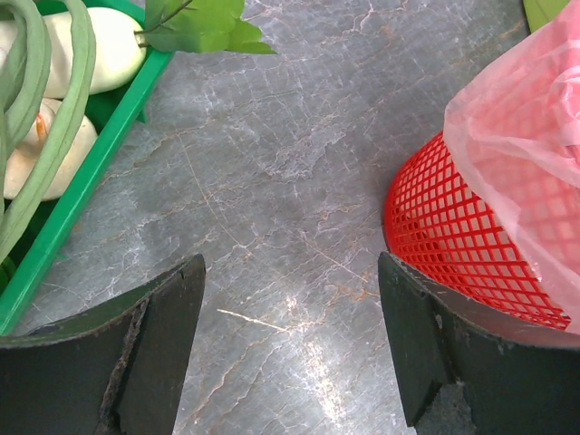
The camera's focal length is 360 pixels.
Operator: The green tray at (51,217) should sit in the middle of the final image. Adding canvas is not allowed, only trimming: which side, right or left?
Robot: right
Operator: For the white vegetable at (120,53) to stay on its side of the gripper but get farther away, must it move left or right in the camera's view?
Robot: left
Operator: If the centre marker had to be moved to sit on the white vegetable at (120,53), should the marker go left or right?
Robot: left
